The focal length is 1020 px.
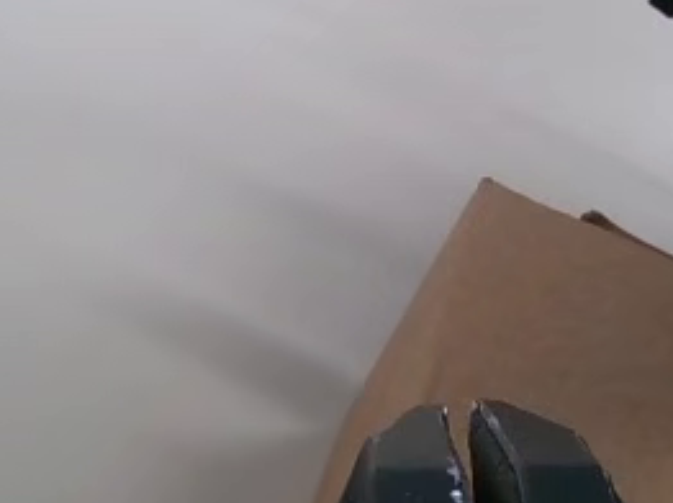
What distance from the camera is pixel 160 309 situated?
198mm

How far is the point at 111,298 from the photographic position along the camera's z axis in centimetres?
19.6

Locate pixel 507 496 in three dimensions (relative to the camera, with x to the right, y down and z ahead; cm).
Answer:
(1.3, 1.8, 7.3)

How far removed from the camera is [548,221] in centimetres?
14.7

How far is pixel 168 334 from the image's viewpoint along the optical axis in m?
0.194

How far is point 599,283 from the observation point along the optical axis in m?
0.136

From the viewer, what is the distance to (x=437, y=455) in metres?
0.078

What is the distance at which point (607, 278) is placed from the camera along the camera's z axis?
13.8cm

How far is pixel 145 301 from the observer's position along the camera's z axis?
0.650 ft

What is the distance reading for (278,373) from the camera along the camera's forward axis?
19.4 cm
